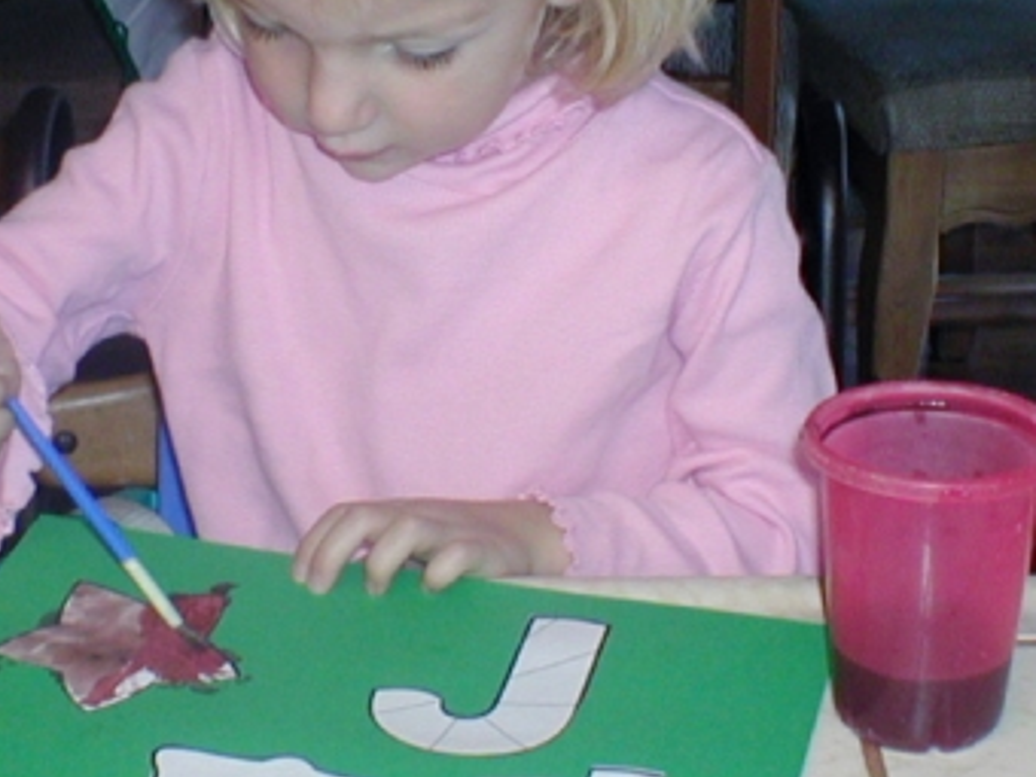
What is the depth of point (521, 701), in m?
1.467
